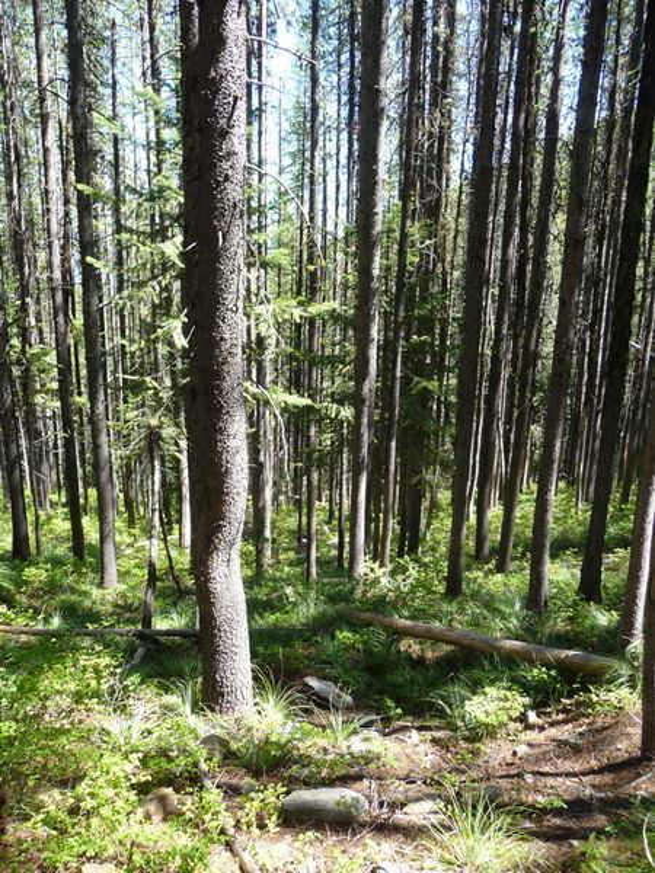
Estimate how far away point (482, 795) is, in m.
4.117
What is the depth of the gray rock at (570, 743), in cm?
508.2
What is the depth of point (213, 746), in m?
4.594
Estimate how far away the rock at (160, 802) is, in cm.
374.4
